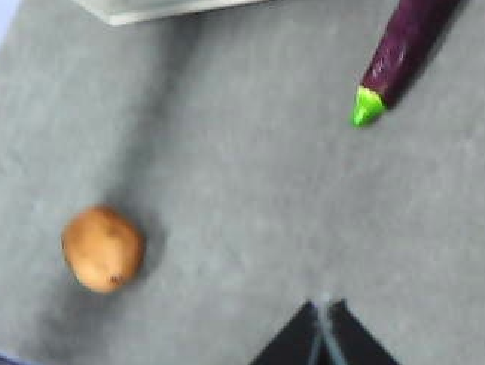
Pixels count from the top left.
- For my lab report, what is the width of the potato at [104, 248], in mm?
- 82 mm
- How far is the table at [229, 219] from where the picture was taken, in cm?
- 58.3 cm
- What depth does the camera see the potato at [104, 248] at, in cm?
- 58.0 cm
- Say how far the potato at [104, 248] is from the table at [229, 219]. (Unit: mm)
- 110 mm
